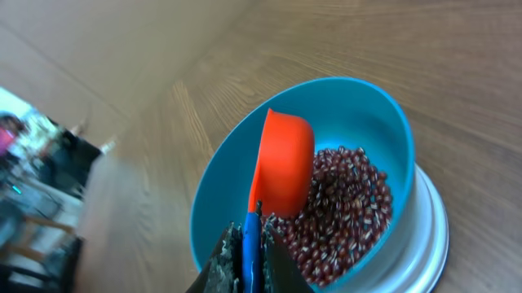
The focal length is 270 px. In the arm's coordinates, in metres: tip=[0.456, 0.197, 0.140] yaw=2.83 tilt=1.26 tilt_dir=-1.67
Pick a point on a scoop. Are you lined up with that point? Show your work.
Scoop: at (284, 163)
Going straight down, the gripper lands: below the image
Gap right in the image ≈ 0.003 m
Gap up in the image ≈ 0.049 m
Image right, in the arm's axes = (cos(yaw), sin(yaw)) = (cos(2.83), sin(2.83)) = (-0.952, 0.307)
Image up, in the arm's axes = (-sin(yaw), cos(yaw)) = (-0.307, -0.952)
Move = gap right * image right + gap up * image up = 0.003 * (-0.952, 0.307) + 0.049 * (-0.307, -0.952) = (-0.018, -0.046) m
New position = tip + move = (0.456, 0.197) + (-0.018, -0.046) = (0.438, 0.151) m
Length of the move = sqrt((-0.018)^2 + (-0.046)^2) = 0.049 m
Lined up (within 0.02 m)? 0.049 >= 0.02, so no
